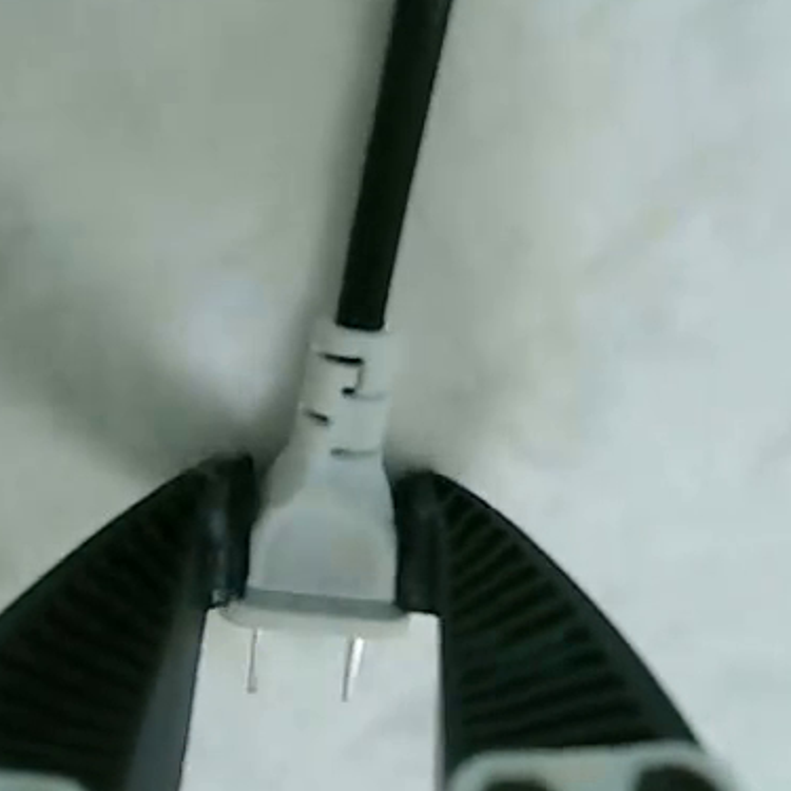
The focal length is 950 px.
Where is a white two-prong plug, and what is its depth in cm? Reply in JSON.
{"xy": [325, 536], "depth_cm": 12.6}
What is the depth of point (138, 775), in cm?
8.6
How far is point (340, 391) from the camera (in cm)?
12.1
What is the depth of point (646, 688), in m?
0.090
